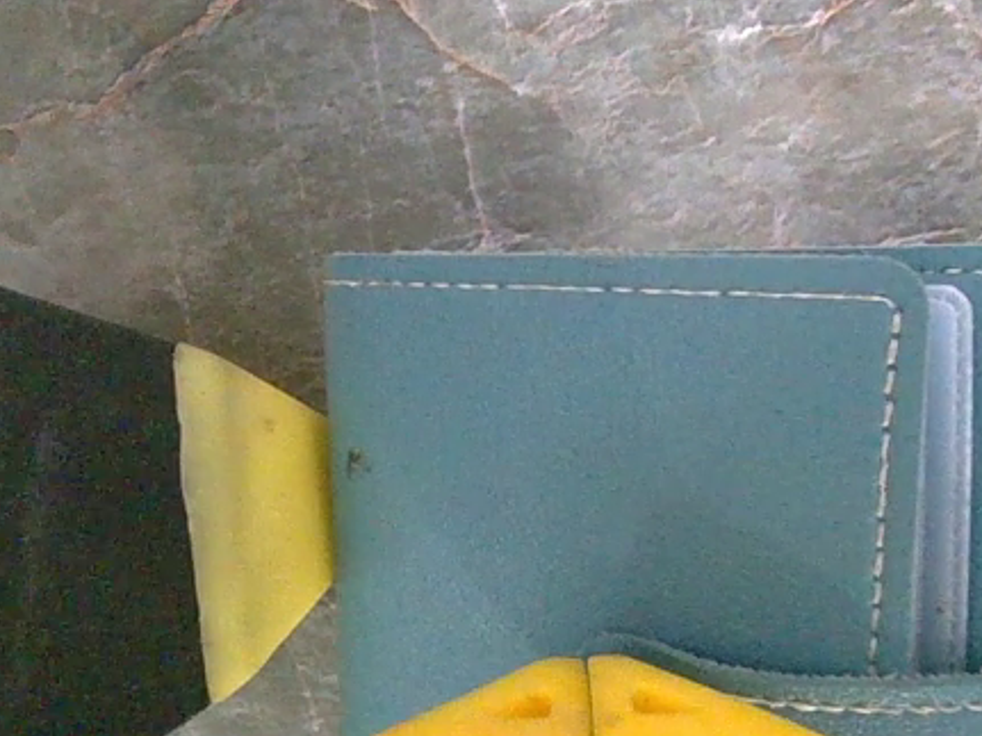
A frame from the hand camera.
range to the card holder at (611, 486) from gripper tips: 2cm
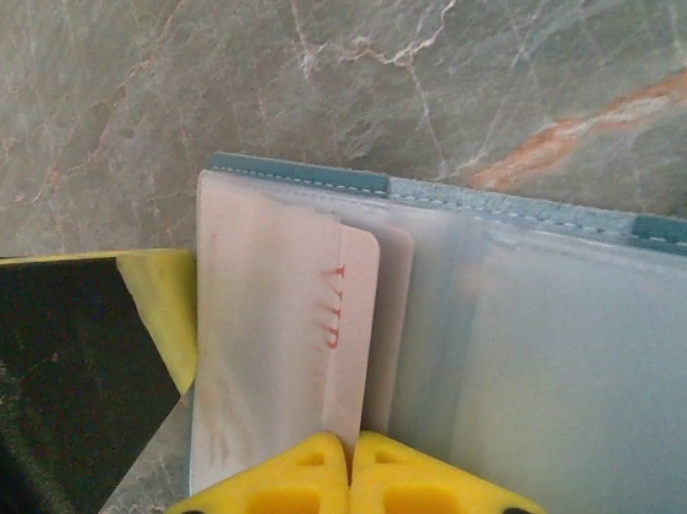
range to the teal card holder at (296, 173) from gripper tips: 6cm
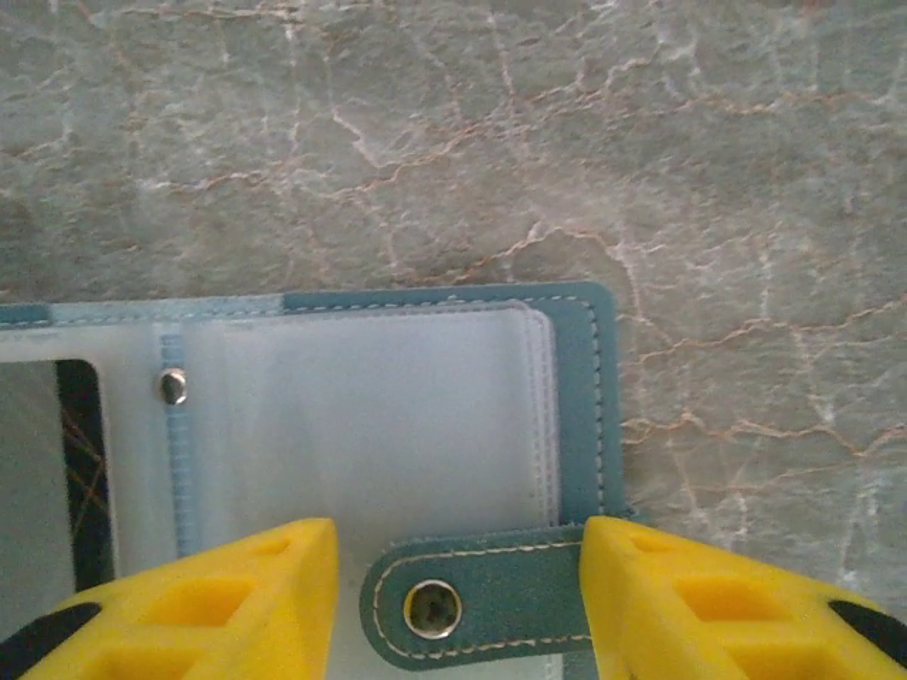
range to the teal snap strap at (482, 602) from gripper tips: 1cm
